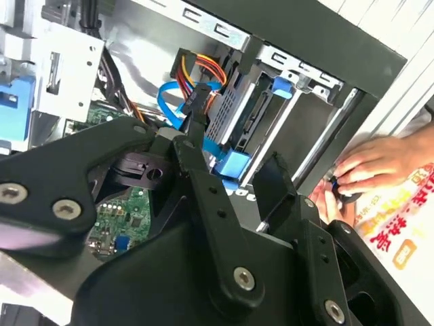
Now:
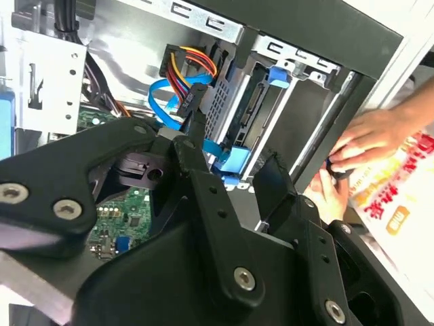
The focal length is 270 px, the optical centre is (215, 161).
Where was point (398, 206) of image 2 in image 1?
[405, 240]
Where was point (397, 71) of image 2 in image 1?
[410, 100]
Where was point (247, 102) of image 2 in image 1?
[251, 110]
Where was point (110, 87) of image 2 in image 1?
[126, 87]
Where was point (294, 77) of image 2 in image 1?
[298, 89]
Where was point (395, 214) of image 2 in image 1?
[402, 247]
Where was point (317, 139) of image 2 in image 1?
[318, 152]
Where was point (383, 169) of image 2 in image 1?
[392, 199]
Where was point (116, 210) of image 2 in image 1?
[119, 208]
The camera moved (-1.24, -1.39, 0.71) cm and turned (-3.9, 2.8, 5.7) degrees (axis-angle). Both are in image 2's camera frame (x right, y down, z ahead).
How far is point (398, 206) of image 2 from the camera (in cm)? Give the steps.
Same point in image 1: (405, 240)
Lens distortion: small
Without the rotation = (405, 240) rotated by (3.9, -2.8, -5.7) degrees = (389, 201)
Shift in x = 389 - 398 = -9 px, too small to triangulate
Depth ≈ 64.0 cm
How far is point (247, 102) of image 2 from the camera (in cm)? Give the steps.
Same point in image 1: (251, 110)
Lens distortion: small
Without the rotation = (251, 110) rotated by (3.9, -2.8, -5.7) degrees = (232, 88)
Shift in x = 232 - 247 = -15 px
Pixels from centre = 232 - 215 = 17 px
Depth = (focal length * move right - pixels from centre * move ahead) / shift = (270 * (-1.24) - 17 * 0.71) / (-15) = (-334.8 - 12.07) / (-15) = -346.87 / (-15) = 23.1 cm
